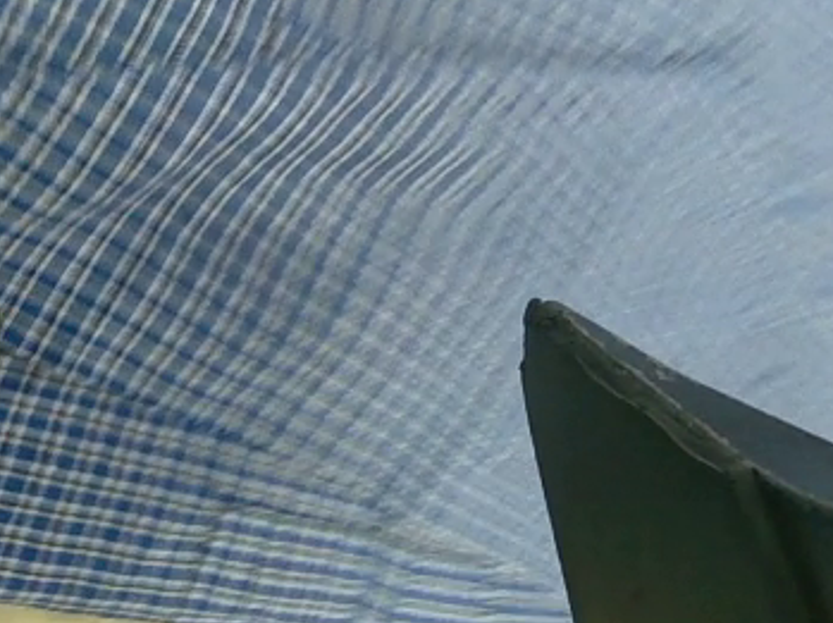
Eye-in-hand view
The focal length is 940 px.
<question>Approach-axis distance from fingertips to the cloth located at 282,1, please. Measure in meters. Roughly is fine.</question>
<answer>0.09m</answer>
